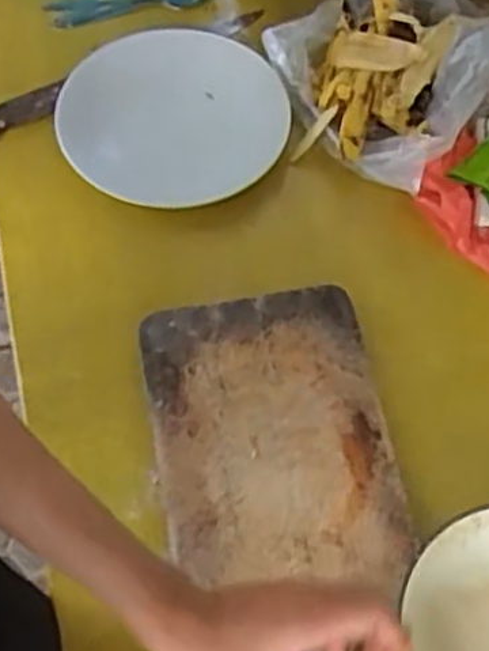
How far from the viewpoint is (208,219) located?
74.8 cm

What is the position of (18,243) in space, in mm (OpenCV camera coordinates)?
(-186, -67, 732)

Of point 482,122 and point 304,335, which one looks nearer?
point 304,335

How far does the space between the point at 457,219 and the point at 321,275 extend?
12.4cm

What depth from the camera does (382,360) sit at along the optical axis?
69.6cm

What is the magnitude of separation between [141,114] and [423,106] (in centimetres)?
24.4

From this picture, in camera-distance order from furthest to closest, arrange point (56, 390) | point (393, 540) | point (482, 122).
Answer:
point (482, 122) > point (56, 390) > point (393, 540)

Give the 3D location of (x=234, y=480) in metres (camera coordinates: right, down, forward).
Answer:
(-0.007, 0.109, 0.630)

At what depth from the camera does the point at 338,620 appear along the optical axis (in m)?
0.448

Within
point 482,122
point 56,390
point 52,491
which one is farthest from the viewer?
point 482,122

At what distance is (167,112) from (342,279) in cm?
20.6

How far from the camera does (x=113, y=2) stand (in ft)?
2.864

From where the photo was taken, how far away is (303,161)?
0.782 metres

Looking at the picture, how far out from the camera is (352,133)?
76.3 cm

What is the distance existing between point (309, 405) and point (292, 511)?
8.0cm

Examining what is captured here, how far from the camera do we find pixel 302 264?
727 millimetres

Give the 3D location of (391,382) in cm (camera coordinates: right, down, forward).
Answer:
(11.5, 4.4, 69.1)

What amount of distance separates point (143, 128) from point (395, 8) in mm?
245

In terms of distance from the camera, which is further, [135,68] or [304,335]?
[135,68]

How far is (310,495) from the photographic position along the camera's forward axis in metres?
0.630

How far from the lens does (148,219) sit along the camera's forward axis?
734 mm

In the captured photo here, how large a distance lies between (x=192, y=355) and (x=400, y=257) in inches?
7.56

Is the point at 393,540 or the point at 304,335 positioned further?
the point at 304,335
